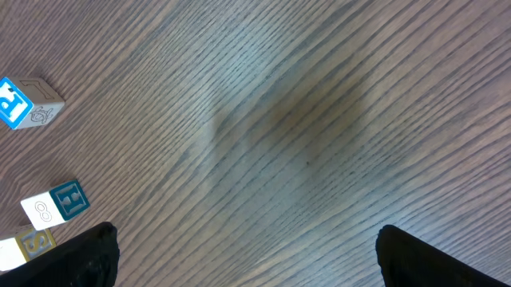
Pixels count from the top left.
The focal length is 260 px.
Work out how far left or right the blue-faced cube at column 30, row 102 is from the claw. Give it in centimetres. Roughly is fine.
18 to the left
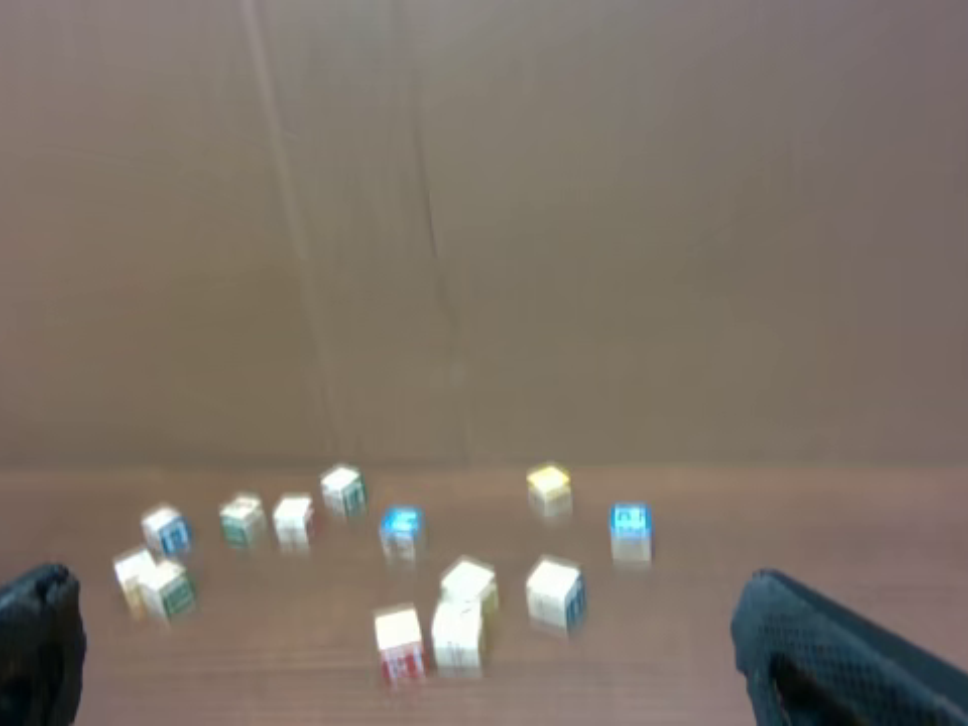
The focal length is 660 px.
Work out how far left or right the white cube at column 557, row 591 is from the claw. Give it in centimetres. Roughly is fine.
9 to the right
